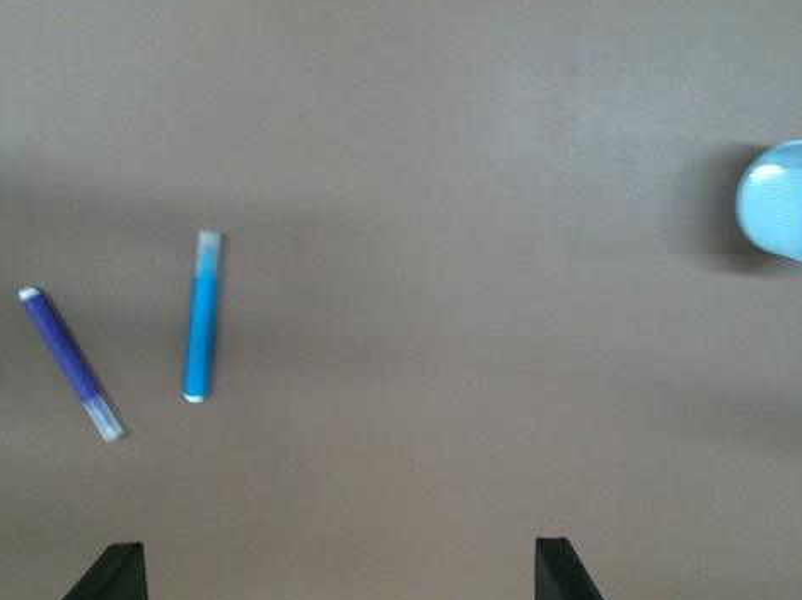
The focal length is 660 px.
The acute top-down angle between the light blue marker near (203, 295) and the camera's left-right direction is 81 deg.
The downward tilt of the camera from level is 78 deg.
